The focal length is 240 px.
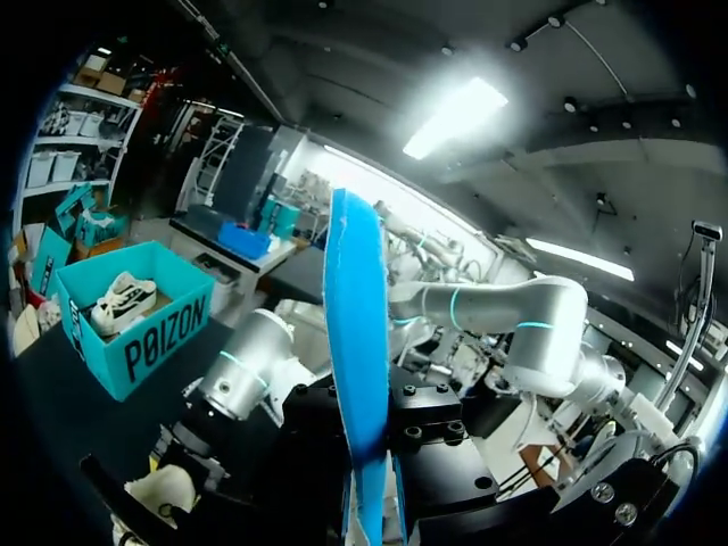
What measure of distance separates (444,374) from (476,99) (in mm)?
2328

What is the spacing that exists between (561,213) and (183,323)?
13.802ft

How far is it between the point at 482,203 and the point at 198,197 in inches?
211.54

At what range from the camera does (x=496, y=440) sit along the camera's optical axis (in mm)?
1829

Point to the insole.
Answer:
(355,364)

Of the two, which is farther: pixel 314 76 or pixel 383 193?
pixel 383 193

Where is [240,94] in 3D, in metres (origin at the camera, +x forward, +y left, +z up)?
(3.071, 2.483, 3.529)

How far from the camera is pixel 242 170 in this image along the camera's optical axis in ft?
4.87

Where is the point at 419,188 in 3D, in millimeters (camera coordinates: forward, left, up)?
(4376, -949, 1765)

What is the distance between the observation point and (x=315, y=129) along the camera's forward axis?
414.0cm

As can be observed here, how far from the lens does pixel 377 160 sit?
433.8 cm

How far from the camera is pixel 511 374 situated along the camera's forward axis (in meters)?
0.30

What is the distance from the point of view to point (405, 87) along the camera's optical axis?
7.396ft

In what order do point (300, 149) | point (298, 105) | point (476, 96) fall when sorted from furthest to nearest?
point (300, 149)
point (298, 105)
point (476, 96)

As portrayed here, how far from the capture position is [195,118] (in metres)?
2.82

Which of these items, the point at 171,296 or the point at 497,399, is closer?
the point at 171,296

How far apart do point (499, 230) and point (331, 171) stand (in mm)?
3782

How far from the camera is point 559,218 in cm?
288.5
